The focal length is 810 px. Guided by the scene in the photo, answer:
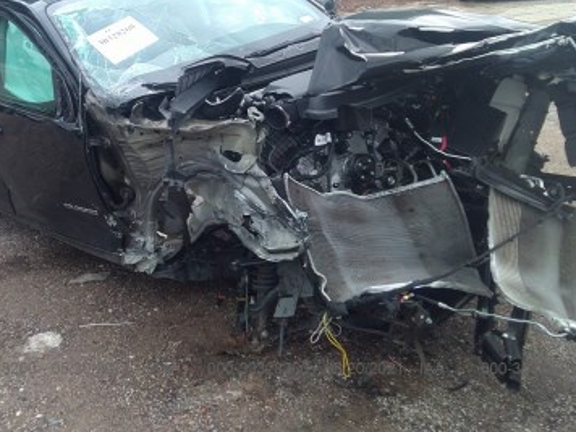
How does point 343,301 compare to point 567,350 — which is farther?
point 567,350

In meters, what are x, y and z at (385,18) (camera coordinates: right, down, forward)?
(0.48, -0.97, 4.00)

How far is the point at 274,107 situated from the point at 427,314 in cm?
112

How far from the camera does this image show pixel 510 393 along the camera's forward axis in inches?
148

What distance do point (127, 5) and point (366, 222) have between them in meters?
2.19

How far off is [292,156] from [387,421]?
124cm

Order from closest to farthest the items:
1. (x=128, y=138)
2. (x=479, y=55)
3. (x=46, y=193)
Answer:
(x=479, y=55)
(x=128, y=138)
(x=46, y=193)

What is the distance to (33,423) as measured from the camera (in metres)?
3.66

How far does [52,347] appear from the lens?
431cm

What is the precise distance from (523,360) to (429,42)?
4.79 ft

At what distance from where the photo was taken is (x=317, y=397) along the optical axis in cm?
375

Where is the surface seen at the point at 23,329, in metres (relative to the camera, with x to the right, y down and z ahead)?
(-1.51, 0.65, 4.52)

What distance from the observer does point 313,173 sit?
12.1 feet

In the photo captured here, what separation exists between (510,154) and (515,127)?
0.12 metres

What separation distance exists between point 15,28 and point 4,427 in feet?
7.82

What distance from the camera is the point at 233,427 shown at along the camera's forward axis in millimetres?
3561

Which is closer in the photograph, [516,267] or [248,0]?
[516,267]

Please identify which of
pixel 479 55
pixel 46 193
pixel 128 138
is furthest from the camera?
pixel 46 193

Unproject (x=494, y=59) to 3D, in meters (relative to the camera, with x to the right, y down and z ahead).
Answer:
(0.82, -0.63, 3.30)

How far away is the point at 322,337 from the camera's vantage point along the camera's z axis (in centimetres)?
420

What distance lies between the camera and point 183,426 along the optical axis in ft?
11.8

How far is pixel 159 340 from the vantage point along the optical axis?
14.1ft

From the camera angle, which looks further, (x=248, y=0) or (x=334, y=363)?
(x=248, y=0)
